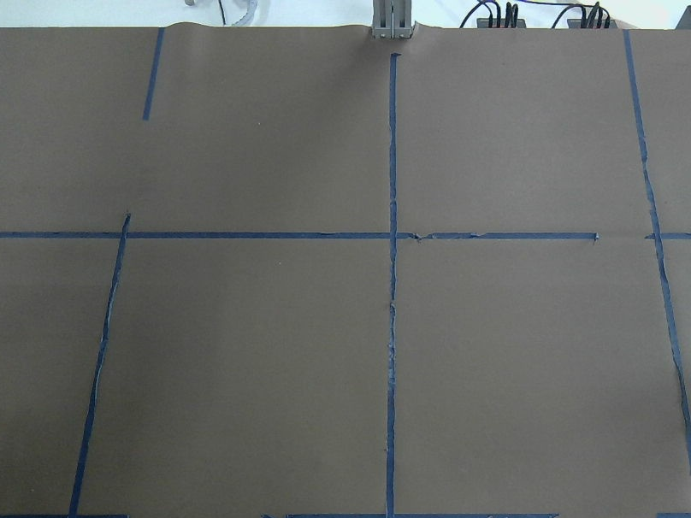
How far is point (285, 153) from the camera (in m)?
0.946
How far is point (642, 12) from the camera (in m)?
1.170
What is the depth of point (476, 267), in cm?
88.2
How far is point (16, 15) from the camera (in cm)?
116.9
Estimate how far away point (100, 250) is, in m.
0.888
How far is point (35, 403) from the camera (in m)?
0.801
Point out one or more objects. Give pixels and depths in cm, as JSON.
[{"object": "aluminium frame post", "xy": [391, 19], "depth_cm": 99.2}]
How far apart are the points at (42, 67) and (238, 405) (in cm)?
68.7
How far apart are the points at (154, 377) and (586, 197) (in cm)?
68.5
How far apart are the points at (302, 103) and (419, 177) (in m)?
0.239
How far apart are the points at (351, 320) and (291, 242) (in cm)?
15.4
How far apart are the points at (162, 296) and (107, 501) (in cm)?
28.2
